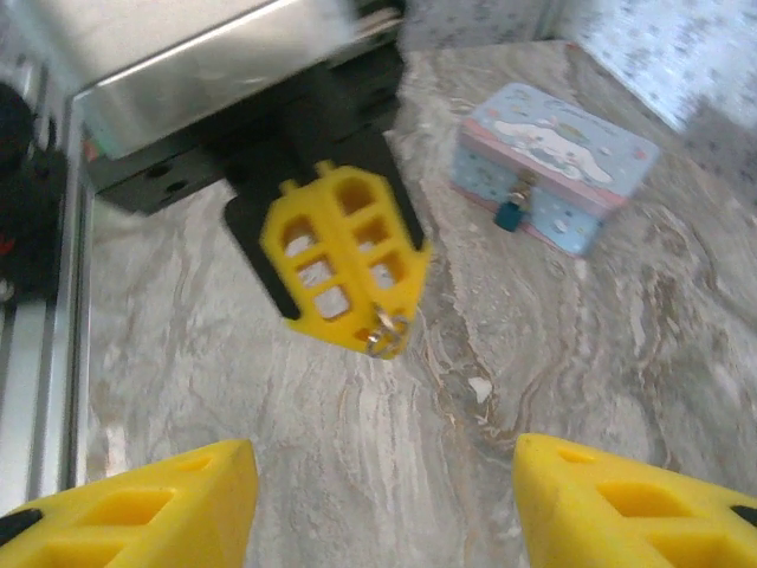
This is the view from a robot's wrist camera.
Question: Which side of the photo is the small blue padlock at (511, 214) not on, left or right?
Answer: left

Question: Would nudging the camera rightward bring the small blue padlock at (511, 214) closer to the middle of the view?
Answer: yes

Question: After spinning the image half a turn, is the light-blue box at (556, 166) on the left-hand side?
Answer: yes

